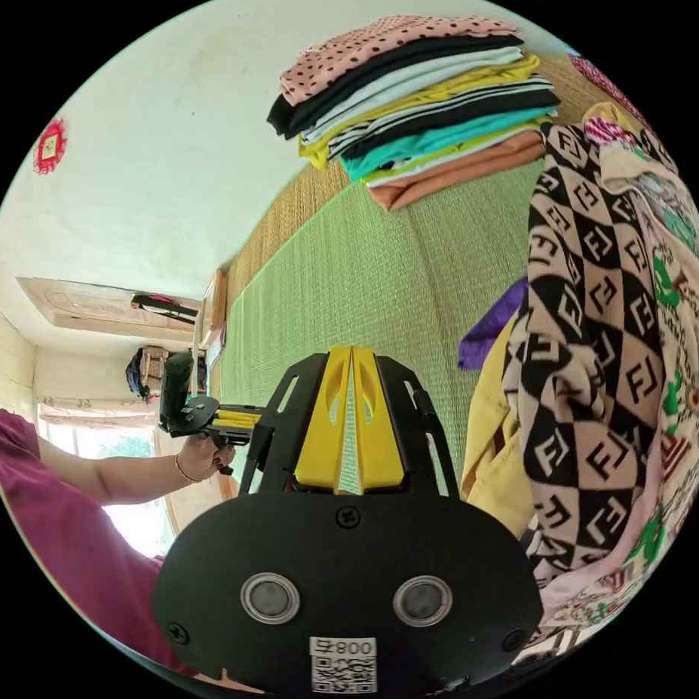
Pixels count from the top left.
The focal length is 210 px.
deeper of the spot at pixel (174, 334) and the spot at pixel (301, 352):
the spot at pixel (174, 334)
point-to-point distance the spot at pixel (332, 172)–the spot at pixel (443, 225):
15 inches
greater camera distance (the spot at pixel (280, 203), the spot at pixel (503, 490)):
the spot at pixel (280, 203)
the spot at pixel (332, 172) z-depth:
17 inches
the spot at pixel (443, 225) depth estimate:
10 inches
straight-line distance the spot at pixel (280, 203) to the spot at pixel (503, 490):
35 inches
depth reading for the spot at pixel (330, 284):
16 inches
3D dist the spot at pixel (174, 334) to the spot at pixel (301, 352):
88 inches
